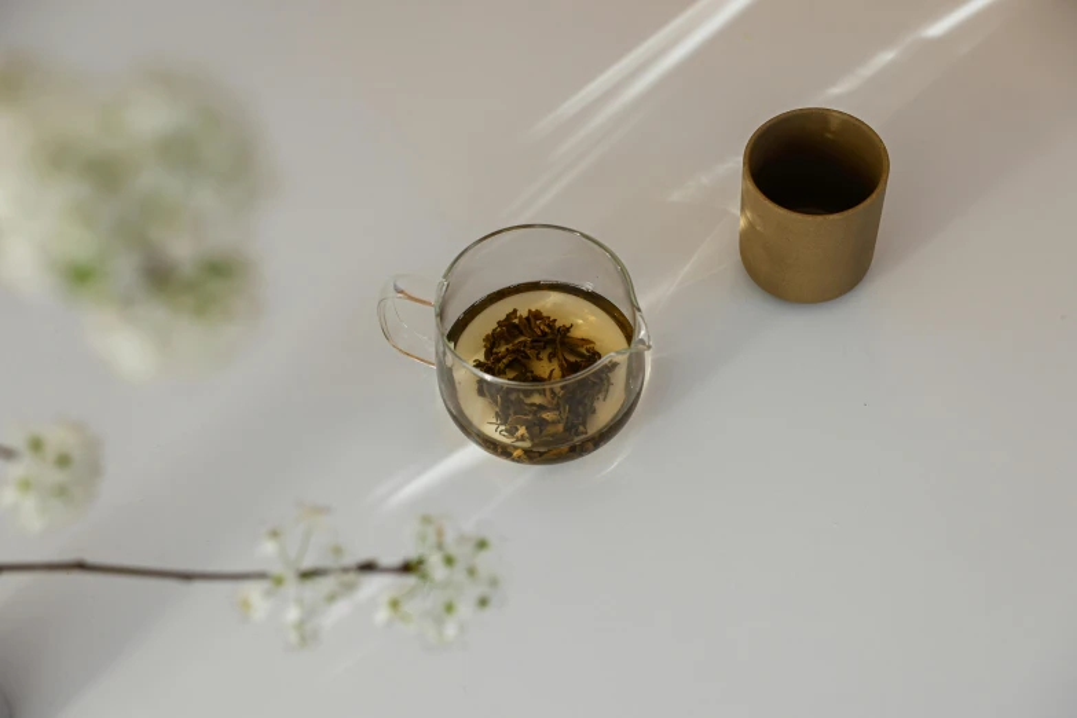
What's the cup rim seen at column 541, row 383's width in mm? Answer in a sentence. I'd say 87 mm.
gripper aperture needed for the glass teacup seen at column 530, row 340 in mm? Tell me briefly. Best guess: 98 mm.
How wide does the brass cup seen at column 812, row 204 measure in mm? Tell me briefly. 61 mm
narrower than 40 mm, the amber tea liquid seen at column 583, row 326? Nope.
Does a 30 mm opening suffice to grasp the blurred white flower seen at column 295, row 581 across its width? Nope.
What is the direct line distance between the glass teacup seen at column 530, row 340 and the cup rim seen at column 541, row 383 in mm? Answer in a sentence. It comes to 57 mm.
